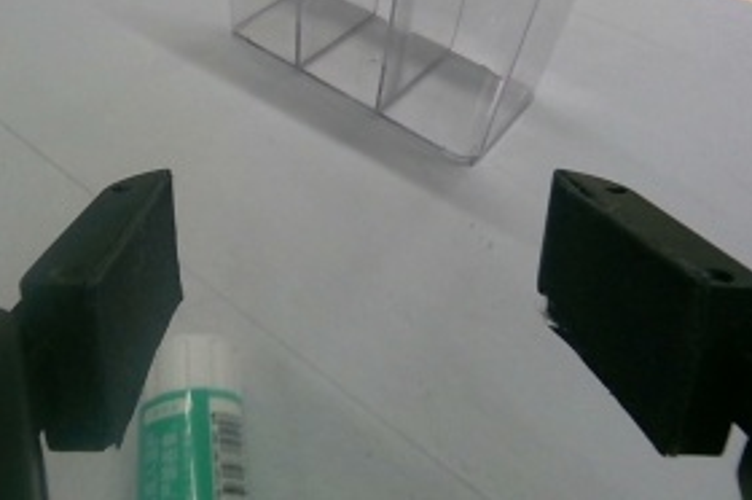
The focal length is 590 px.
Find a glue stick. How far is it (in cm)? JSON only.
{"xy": [192, 458], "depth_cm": 12.6}
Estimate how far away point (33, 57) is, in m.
0.253
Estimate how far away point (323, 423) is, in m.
0.157
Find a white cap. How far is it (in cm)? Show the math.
Position in the image: (197, 364)
Edge pixels: (188, 334), (192, 385)
Size in pixels = √((192 - 188)² + (385 - 334)²) = 51 px
Real size ≈ 1.2 cm
Depth = focal length × real size / size in pixels = 590 × 1.2 / 51 = 13.9 cm
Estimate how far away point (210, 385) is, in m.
0.138
